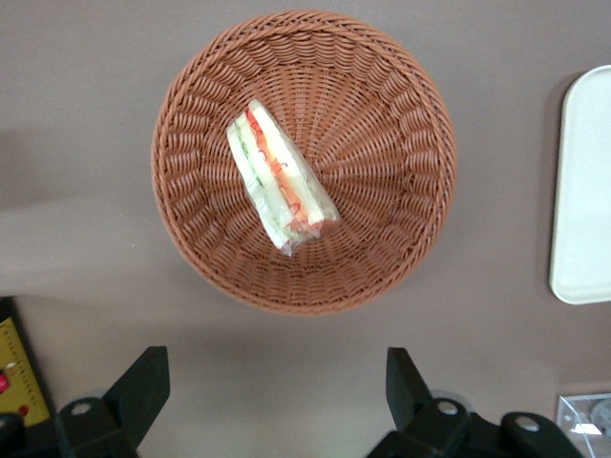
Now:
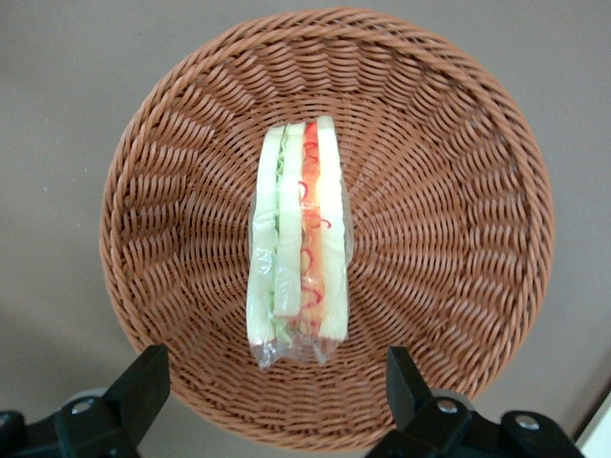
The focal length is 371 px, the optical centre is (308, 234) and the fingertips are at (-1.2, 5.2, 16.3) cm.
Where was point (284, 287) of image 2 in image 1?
[278, 211]
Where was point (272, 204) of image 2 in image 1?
[251, 173]
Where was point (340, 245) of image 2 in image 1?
[297, 172]
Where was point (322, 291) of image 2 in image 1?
[298, 201]
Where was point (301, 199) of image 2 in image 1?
[265, 160]
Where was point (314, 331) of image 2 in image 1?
[306, 223]
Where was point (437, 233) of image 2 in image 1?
[381, 147]
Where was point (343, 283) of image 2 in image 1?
[308, 191]
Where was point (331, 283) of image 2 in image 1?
[301, 194]
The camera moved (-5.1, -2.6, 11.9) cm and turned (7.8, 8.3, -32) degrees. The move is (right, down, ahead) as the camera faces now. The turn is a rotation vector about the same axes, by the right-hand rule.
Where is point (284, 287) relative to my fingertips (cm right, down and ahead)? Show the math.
Same point in image 1: (278, 211)
Lens distortion: small
Without the rotation = (278, 211) rotated by (-7.8, -8.3, 32) degrees = (229, 232)
Disparity in x = 229 - 284 = -55 px
Pixels from centre = 229 - 308 = -79 px
Depth = (focal length * move right - pixels from centre * move ahead) / disparity = (371 * (-5.1) - (-79) * 11.9) / (-55) = (-1892.1 - (-940.1)) / (-55) = -952 / (-55) = 17.3 cm
Right of the camera = (x - centre x) * depth / focal length = (284 - 308) * 17.3 / 371 = -1.1 cm
Down from the camera = (y - centre y) * depth / focal length = (287 - 234) * 17.3 / 371 = 2.5 cm
From the fingertips = (right, down, depth) - fingertips = (-1.1, 2.5, 17.3) - (-1.2, 5.2, 16.3) = (0.1, -2.7, 1.0) cm
Between the fingers? no
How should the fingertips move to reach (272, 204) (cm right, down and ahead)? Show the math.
Same point in image 1: (251, 173)
Lens distortion: small
Without the rotation = (251, 173) rotated by (-7.8, -8.3, 32) degrees = (227, 185)
Disparity in x = 227 - 272 = -45 px
Pixels from centre = 227 - 308 = -81 px
Depth = (focal length * move right - pixels from centre * move ahead) / disparity = (371 * (-5.1) - (-81) * 11.9) / (-45) = (-1892.1 - (-963.9)) / (-45) = -928.2 / (-45) = 20.6 cm
Right of the camera = (x - centre x) * depth / focal length = (272 - 308) * 20.6 / 371 = -2.0 cm
Down from the camera = (y - centre y) * depth / focal length = (204 - 234) * 20.6 / 371 = -1.7 cm
From the fingertips = (right, down, depth) - fingertips = (-2.0, -1.7, 20.6) - (-1.2, 5.2, 16.3) = (-0.8, -6.9, 4.3) cm
Between the fingers? no
